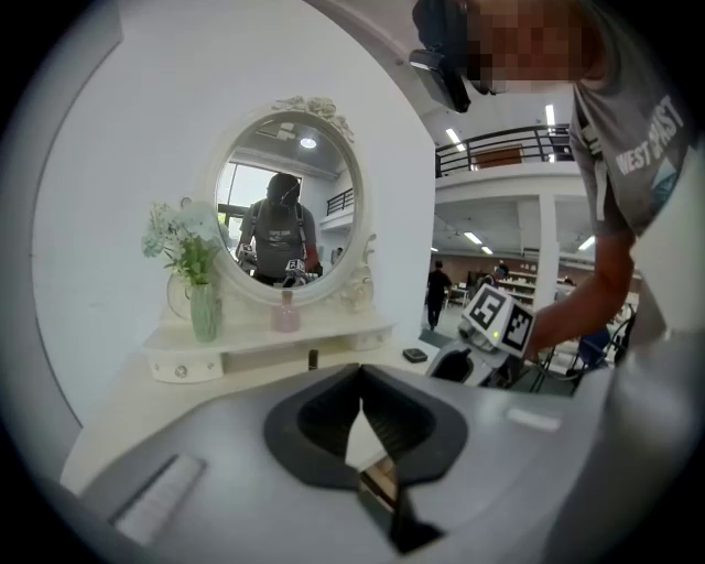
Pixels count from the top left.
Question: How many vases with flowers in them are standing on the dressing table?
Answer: There is one vase with flowers in it.

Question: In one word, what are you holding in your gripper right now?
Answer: Nothing

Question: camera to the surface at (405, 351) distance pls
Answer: Roughly 52.5 centimeters from the viewpoint.

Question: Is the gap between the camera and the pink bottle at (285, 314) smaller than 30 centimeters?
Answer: No.

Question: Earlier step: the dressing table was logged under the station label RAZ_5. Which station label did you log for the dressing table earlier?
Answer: RAZ_5

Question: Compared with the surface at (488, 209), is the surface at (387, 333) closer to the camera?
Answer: Yes.

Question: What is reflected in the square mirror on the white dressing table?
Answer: The mirror is oval; it reflects a person.

